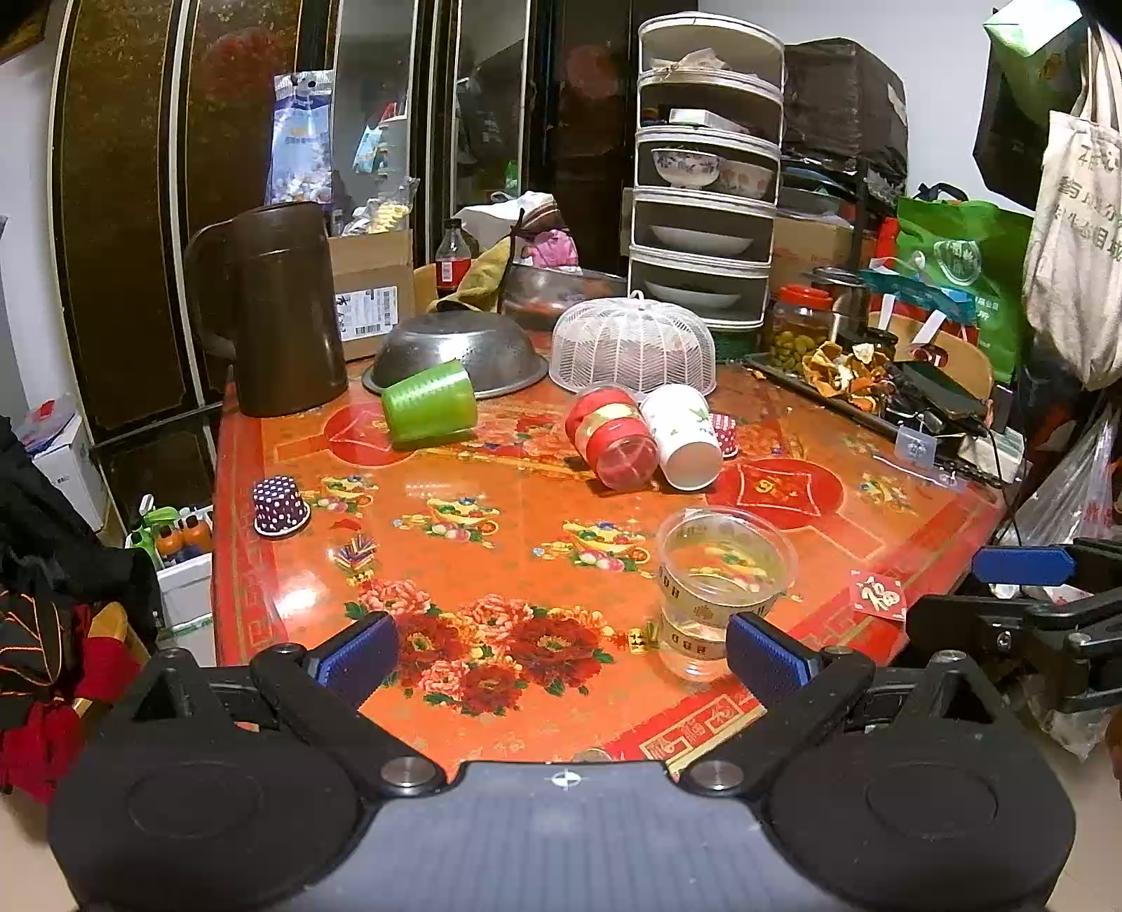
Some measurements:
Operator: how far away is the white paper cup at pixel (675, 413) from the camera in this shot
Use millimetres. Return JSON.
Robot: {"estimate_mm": 433}
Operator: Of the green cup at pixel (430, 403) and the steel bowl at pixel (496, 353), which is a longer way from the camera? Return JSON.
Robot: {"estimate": "steel bowl"}
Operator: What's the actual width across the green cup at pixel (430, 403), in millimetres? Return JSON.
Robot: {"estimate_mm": 86}
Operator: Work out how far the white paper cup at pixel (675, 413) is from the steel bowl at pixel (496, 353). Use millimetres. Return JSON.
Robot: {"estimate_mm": 281}
